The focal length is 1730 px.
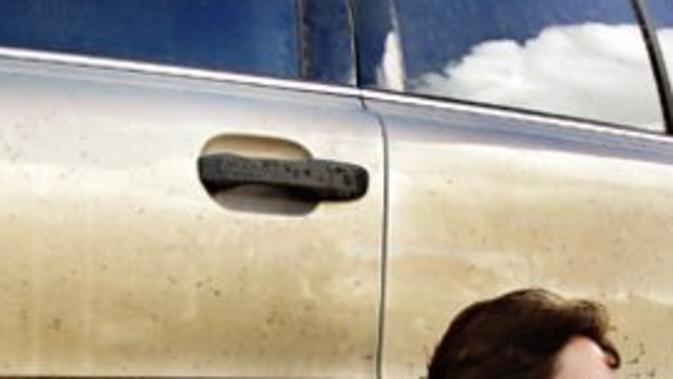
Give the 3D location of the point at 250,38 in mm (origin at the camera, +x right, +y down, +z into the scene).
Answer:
(-130, -228, 2621)

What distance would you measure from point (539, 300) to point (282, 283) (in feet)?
1.30

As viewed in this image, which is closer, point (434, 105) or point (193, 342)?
point (193, 342)

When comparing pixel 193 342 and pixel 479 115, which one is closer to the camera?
pixel 193 342

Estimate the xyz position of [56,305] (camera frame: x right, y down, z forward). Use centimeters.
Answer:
(-36, 15, 219)

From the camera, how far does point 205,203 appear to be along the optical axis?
235 centimetres

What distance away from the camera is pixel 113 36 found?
2.46 m

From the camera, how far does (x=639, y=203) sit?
295 cm

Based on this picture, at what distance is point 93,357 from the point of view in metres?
2.22

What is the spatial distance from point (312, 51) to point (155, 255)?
0.54 m

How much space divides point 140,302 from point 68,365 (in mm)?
130

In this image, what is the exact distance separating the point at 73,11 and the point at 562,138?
36.3 inches

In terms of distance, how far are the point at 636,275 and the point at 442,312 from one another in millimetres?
466

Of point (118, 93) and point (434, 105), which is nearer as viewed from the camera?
point (118, 93)

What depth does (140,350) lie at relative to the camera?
7.42 ft

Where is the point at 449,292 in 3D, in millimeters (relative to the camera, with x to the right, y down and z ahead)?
(171, 156, 2614)

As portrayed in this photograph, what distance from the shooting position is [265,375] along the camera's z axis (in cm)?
238

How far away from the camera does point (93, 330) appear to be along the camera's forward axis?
222 cm

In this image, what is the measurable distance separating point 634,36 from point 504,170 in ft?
2.45

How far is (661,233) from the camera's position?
2.98 m

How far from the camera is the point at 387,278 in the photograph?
2.52 metres
